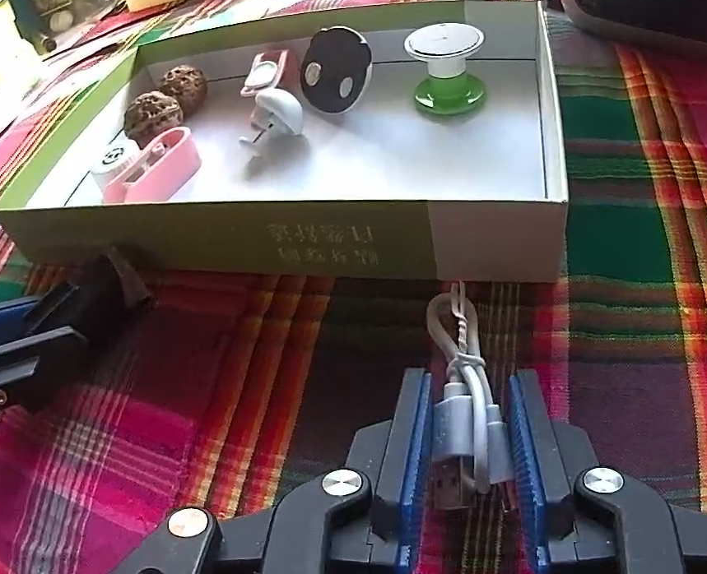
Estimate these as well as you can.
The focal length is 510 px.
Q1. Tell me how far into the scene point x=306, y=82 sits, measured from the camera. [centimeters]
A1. 23.2 cm

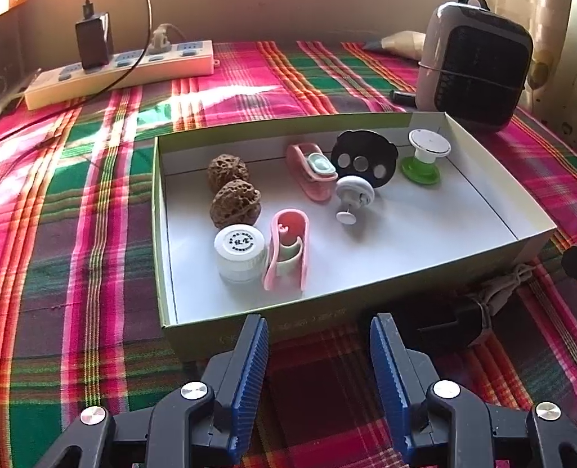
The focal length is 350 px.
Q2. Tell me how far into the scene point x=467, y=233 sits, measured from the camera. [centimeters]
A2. 21.9 cm

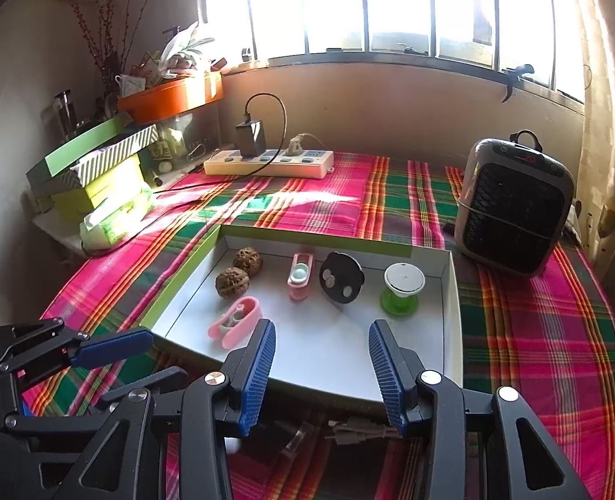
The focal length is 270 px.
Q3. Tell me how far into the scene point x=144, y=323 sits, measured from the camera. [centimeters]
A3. 18.6 cm

